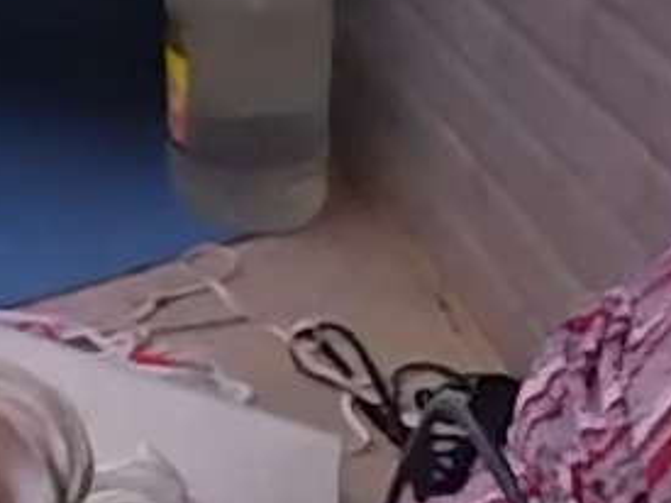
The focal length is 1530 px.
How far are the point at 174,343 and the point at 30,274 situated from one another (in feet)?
0.652

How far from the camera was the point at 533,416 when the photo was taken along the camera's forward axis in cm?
38.2

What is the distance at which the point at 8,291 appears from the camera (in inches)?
58.52

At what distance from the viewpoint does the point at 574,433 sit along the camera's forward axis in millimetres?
375

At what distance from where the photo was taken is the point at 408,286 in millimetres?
1440

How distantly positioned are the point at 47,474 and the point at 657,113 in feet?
1.702

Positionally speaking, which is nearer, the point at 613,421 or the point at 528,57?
the point at 613,421

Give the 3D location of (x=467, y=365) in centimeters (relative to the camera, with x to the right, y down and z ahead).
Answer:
(11.6, 10.0, 135.2)

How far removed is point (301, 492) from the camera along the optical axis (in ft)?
3.474

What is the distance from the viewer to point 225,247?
147.6 centimetres

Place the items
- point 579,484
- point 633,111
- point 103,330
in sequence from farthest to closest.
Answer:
point 103,330, point 633,111, point 579,484

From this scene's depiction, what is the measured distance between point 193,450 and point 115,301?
0.319m

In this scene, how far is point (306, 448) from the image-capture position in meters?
1.106

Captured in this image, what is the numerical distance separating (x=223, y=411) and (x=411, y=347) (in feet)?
0.773

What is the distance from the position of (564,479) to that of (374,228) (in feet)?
4.023

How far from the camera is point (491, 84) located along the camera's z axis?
1.406 m

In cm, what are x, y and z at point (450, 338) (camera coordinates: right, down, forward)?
(10.5, 7.9, 140.1)

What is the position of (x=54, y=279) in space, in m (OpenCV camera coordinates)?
(-0.272, 0.027, 1.479)

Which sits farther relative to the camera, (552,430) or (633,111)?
(633,111)

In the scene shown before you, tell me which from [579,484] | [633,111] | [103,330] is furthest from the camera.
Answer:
[103,330]

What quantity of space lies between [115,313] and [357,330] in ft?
0.723

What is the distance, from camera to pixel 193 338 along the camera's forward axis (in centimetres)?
136.1

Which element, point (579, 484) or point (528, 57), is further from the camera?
point (528, 57)
